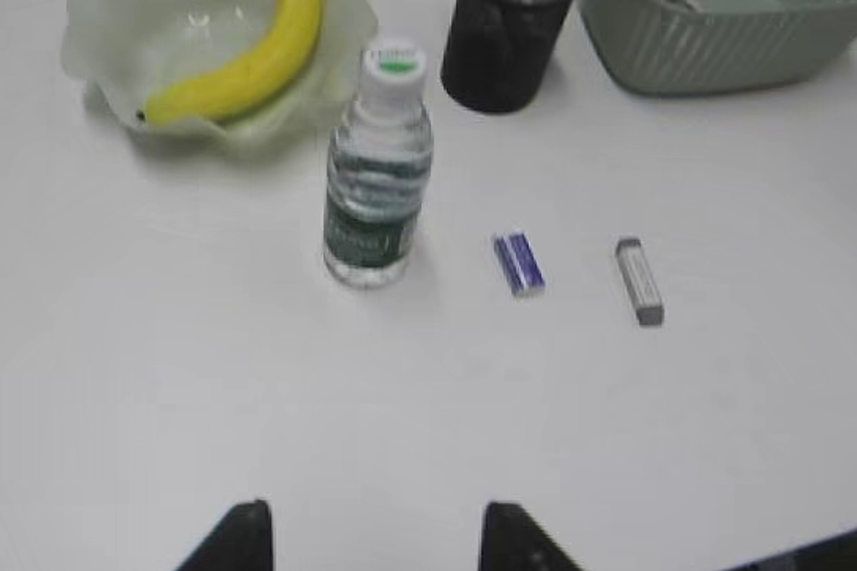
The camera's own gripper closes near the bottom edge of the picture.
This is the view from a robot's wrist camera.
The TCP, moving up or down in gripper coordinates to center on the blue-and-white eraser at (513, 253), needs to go 53 mm down.
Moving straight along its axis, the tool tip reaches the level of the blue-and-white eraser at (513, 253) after 405 mm.
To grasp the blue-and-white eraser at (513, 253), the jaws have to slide right.
